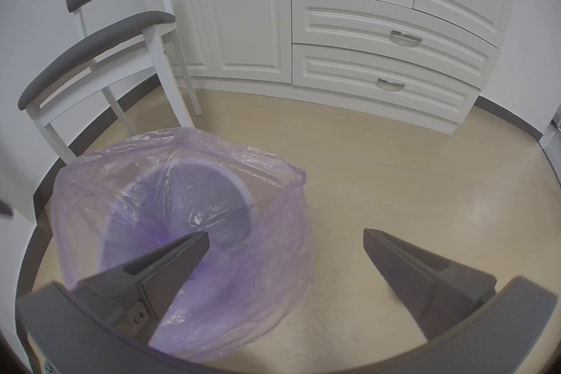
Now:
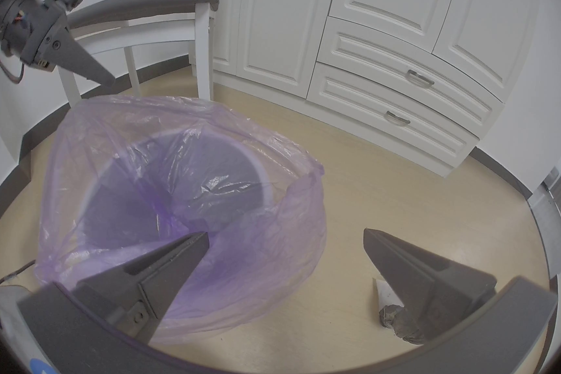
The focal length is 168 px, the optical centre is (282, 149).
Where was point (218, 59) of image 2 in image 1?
[195, 65]
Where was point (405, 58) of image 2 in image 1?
[385, 19]
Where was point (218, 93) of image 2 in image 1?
[204, 98]
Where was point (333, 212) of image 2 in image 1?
[340, 197]
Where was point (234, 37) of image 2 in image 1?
[204, 39]
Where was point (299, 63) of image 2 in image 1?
[276, 49]
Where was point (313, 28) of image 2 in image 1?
[281, 10]
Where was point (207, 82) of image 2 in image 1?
[179, 100]
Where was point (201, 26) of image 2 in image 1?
[155, 51]
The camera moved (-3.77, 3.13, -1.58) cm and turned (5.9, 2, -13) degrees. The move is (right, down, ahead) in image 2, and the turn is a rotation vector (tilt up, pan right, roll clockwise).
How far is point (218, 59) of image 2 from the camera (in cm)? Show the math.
Match in image 1: (195, 65)
Lens distortion: too large to triangulate
Estimated depth: about 82.1 cm
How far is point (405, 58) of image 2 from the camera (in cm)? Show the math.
Match in image 1: (385, 19)
Lens distortion: too large to triangulate
Estimated depth: about 47.0 cm
